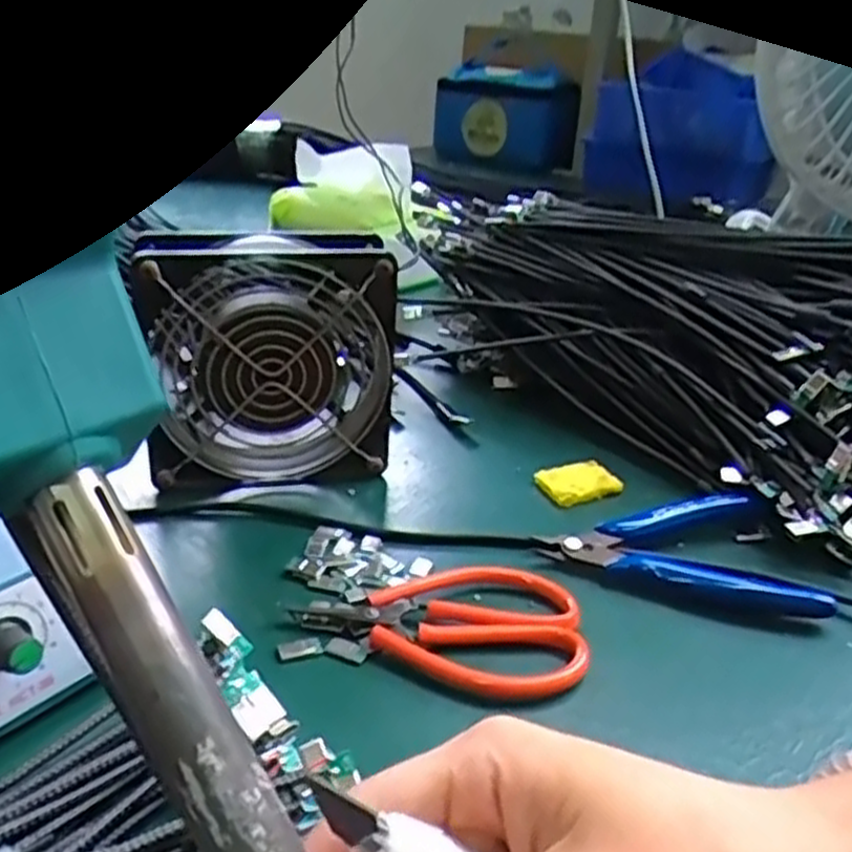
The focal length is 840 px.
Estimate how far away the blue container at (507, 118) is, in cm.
131.5
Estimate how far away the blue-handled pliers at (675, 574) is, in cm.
38.6
